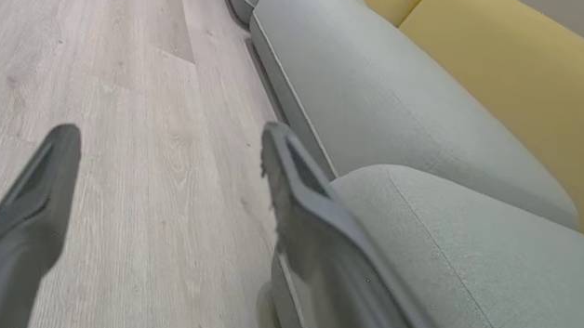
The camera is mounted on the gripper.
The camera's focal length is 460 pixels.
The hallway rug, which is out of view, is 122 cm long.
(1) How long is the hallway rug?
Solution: The hallway rug is 122 cm long.
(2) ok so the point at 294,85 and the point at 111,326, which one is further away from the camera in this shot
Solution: The point at 294,85.
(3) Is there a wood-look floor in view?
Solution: Yes, a pale wood-look floor is in view.
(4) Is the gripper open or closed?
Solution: It is open.
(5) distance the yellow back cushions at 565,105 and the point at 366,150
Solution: 70 centimeters.
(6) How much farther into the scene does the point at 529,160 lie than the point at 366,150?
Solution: 19 centimeters.
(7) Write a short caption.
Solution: A gripper hovers beside a grey and yellow sofa on a light floor.
